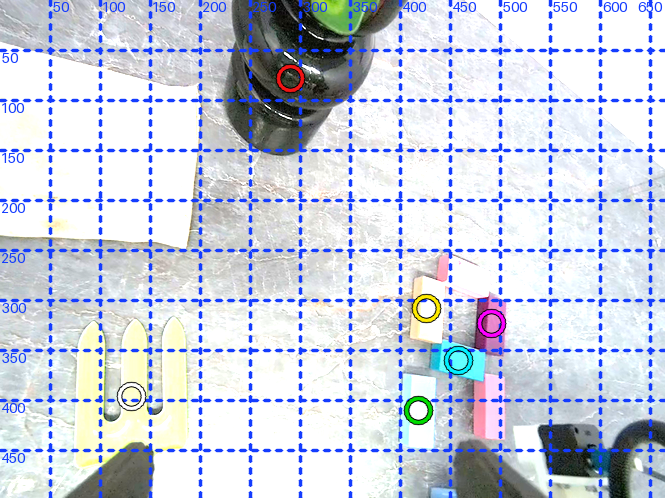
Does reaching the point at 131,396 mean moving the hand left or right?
Left.

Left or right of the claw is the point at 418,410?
Right.

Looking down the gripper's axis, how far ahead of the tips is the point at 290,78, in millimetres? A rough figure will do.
About 183 millimetres.

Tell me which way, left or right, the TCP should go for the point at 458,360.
Right.

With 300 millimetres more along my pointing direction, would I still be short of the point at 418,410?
No.

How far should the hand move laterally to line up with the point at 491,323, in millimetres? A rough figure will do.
Right 215 millimetres.

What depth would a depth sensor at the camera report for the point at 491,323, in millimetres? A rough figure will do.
About 350 millimetres.

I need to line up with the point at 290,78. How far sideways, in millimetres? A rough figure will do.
Left 3 millimetres.

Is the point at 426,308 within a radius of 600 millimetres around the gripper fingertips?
Yes.

